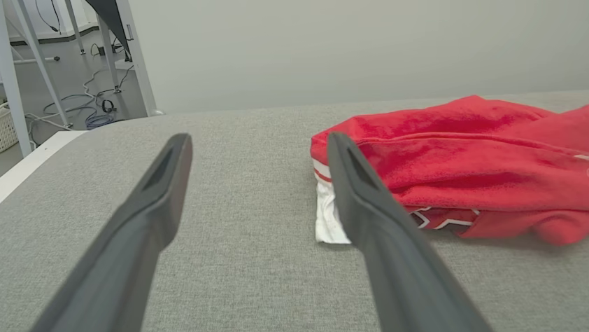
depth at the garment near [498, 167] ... 10.1 in
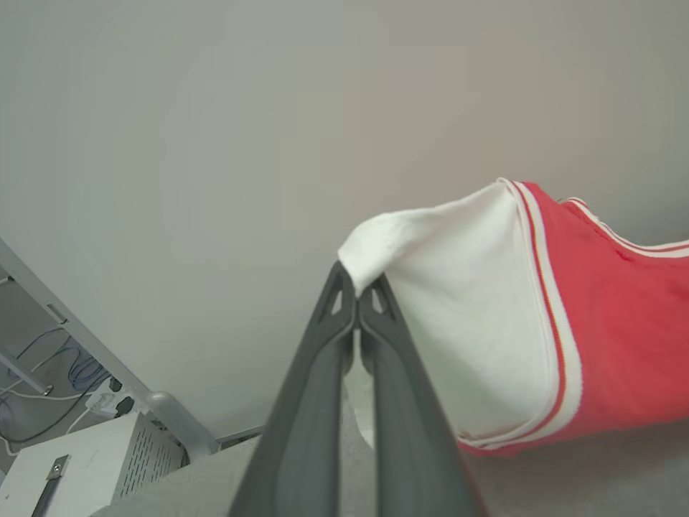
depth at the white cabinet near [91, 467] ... 22.0 in
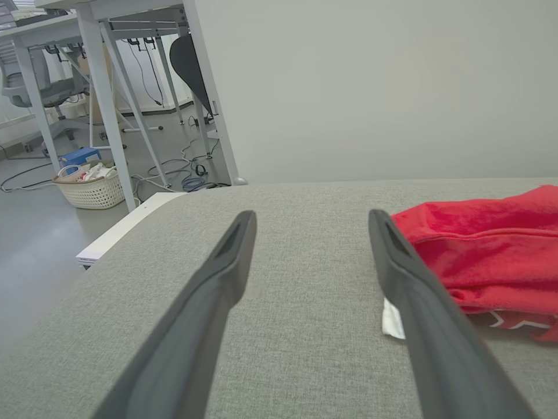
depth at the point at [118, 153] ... 41.3 in
